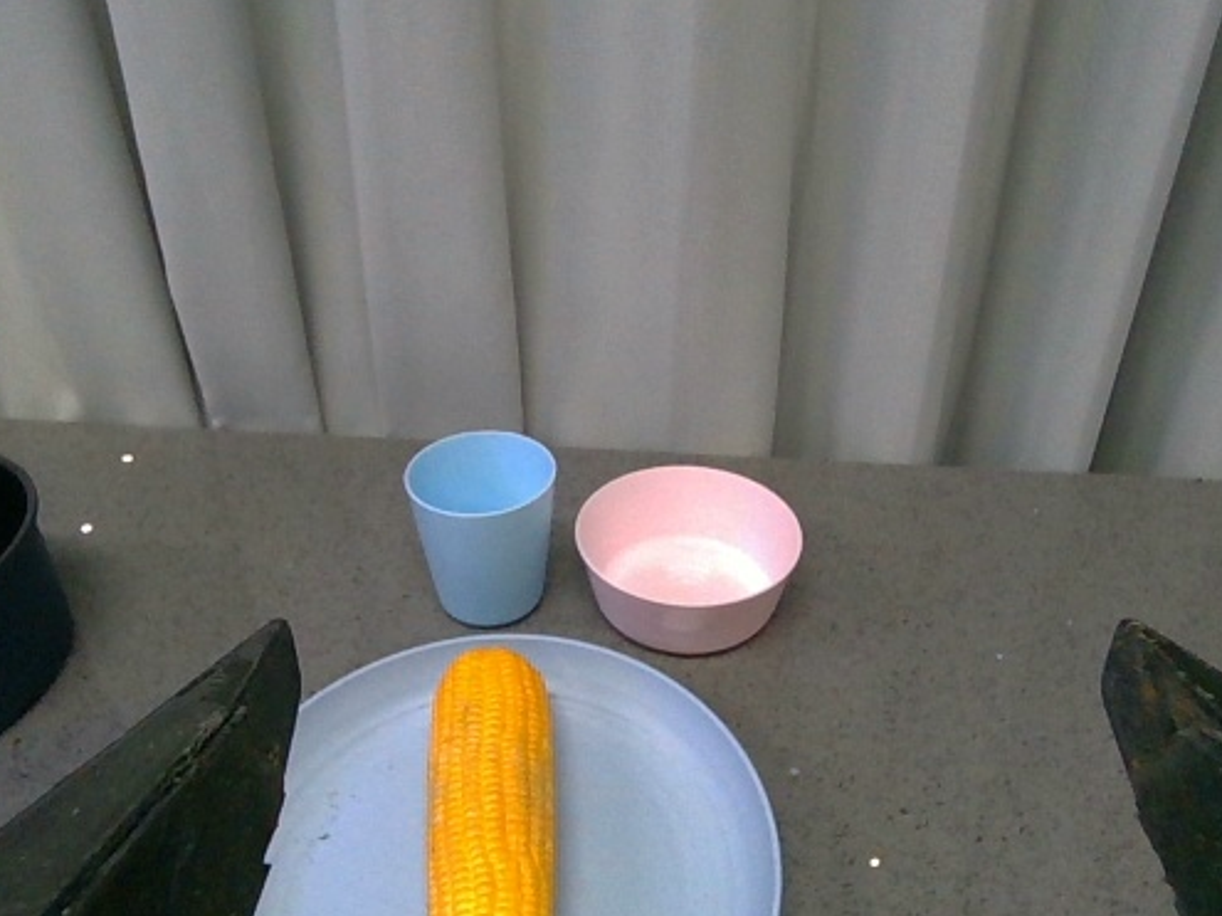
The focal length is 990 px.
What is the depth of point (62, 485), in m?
0.646
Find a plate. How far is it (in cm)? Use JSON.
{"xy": [667, 875], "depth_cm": 39.0}
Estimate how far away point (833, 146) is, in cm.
58.8
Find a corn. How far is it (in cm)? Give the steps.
Pixel: (492, 751)
Edges: (428, 825), (554, 825)
Size in the image = 554 − 428 = 126 px
Real size ≈ 4.8 cm
Depth = focal length × real size / size in the image = 990 × 4.8 / 126 = 37.7 cm
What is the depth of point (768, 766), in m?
0.445
